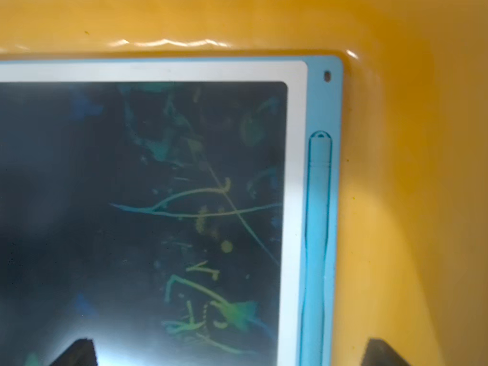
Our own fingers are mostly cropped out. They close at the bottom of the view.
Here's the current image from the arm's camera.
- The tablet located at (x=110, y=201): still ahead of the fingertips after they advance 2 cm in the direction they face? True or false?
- true
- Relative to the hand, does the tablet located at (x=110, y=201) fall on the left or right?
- left
